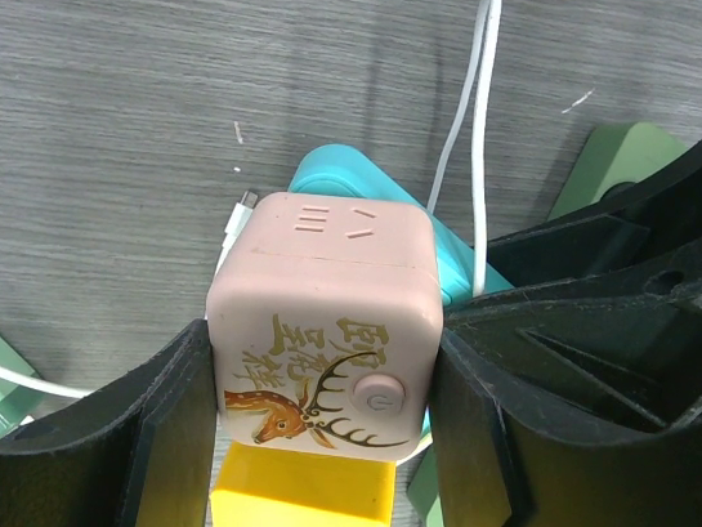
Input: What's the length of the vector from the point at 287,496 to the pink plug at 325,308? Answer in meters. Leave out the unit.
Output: 0.076
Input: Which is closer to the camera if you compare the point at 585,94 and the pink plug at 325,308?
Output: pink plug at 325,308
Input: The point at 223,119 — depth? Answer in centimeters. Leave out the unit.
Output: 24.4
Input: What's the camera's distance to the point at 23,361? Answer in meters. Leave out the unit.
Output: 0.238
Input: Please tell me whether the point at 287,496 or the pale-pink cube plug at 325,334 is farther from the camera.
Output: point at 287,496
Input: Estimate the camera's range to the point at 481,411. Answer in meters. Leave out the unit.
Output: 0.089
